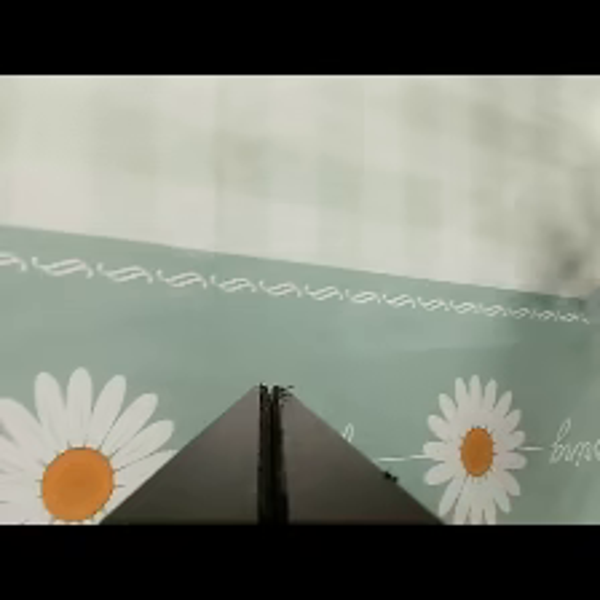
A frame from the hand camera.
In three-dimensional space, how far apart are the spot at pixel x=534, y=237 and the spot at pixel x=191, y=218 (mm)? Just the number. 329
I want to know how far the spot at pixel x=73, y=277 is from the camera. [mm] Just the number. 345
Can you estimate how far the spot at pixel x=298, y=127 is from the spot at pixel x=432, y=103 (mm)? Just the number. 134
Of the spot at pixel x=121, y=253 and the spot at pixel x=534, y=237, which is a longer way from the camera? spot at pixel x=534, y=237
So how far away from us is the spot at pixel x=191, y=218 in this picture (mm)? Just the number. 385
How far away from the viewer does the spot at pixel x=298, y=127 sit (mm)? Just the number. 432
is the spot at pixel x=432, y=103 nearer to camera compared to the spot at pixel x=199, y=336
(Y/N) N.
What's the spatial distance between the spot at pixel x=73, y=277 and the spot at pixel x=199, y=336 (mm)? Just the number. 81
